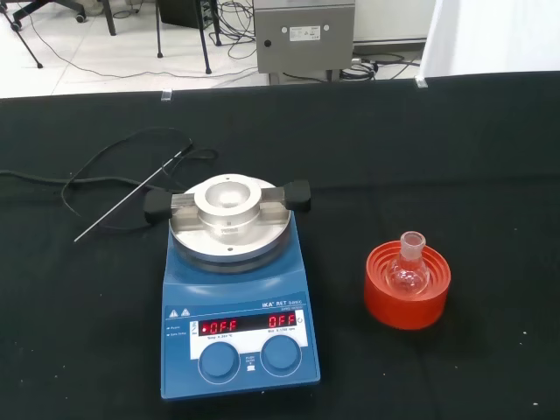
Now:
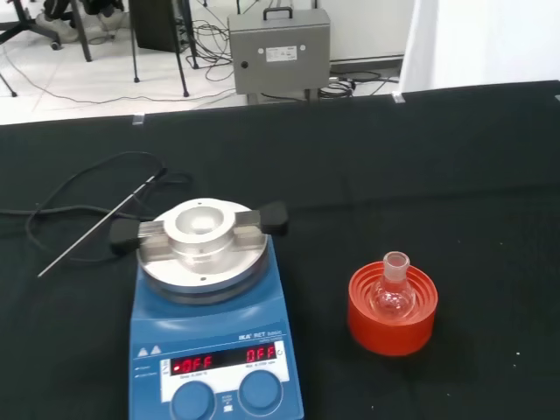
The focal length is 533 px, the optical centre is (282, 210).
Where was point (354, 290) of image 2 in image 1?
[371, 266]
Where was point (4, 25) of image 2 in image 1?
out of view
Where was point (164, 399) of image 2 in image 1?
[192, 356]
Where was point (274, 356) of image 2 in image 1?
[294, 323]
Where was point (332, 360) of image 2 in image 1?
[348, 330]
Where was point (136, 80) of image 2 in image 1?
[160, 56]
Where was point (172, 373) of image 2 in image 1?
[200, 333]
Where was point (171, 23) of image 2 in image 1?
[196, 0]
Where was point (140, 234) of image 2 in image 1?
[172, 205]
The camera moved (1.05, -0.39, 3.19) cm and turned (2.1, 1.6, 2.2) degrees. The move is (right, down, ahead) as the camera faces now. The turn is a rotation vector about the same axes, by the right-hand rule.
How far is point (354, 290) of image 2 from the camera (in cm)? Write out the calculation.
Match in image 1: (371, 266)
Lens distortion: small
Corrected for the turn = (371, 266) rotated by (-2.1, -1.6, -2.2) degrees = (359, 282)
Shift in y = 282 - 290 = -8 px, too small to triangulate
Depth by eye: about 58.9 cm
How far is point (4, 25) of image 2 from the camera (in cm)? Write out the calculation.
Match in image 1: out of view, so can't triangulate
Depth by eye: about 332.5 cm
